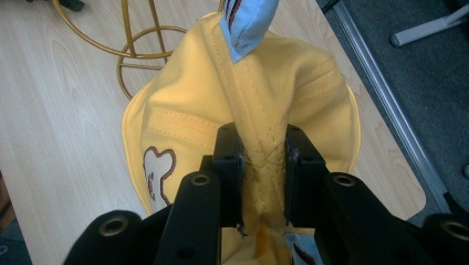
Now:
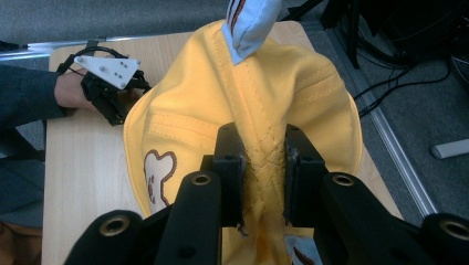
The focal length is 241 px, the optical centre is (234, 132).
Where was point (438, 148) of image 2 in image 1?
[397, 35]
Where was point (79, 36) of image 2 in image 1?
out of view
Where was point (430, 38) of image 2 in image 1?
out of view
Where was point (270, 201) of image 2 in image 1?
moved
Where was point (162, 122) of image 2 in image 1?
moved
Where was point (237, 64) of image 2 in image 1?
moved
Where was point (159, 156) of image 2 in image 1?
moved
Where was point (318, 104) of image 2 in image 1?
moved
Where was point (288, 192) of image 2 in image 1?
on the gripper
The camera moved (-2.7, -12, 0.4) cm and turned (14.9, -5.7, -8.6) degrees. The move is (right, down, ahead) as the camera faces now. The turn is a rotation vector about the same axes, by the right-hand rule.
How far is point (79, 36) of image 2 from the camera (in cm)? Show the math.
Match in image 1: out of view, so can't triangulate
Estimated depth: about 135.0 cm
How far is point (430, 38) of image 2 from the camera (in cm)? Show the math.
Match in image 1: out of view, so can't triangulate
Estimated depth: about 120.9 cm
